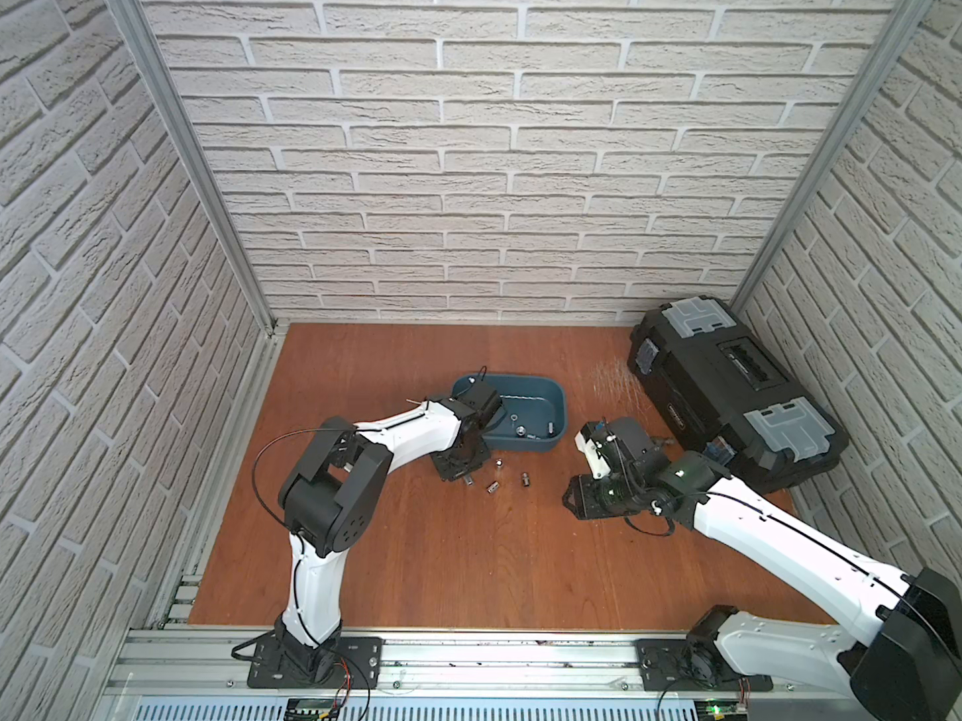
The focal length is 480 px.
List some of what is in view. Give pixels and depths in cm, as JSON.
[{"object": "black grey toolbox", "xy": [698, 360], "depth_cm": 94.5}]
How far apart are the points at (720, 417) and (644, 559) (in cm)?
29.0
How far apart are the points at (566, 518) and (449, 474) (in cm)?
24.7
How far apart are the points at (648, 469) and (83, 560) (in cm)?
79.6
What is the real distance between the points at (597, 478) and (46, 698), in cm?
80.1
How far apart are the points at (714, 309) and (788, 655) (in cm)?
67.3
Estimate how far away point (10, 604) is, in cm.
57.5
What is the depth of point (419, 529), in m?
0.900
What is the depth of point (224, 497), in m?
0.950
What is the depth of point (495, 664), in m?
0.770
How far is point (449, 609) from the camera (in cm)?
81.1
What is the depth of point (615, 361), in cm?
116.2
